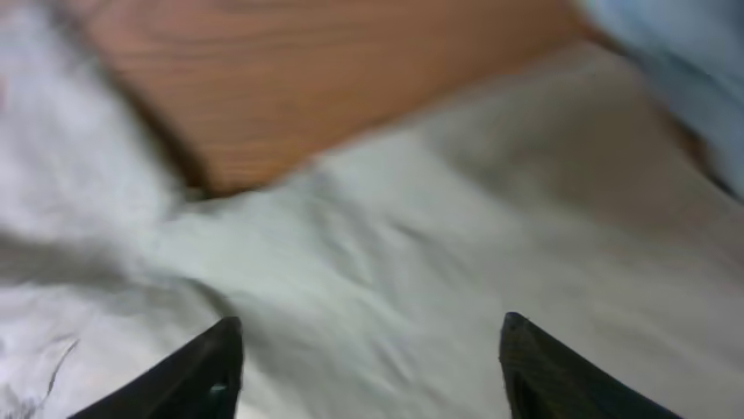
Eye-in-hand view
- Horizontal and vertical move so the jaws point at the blue garment at pixel (680, 35) in inches? No need to be exact.
- 6 inches to the right; 3 inches up
- Is the gripper going to be short of the blue garment at pixel (680, 35) even after moving 2 inches in the direction it points? Reply YES or NO.
- YES
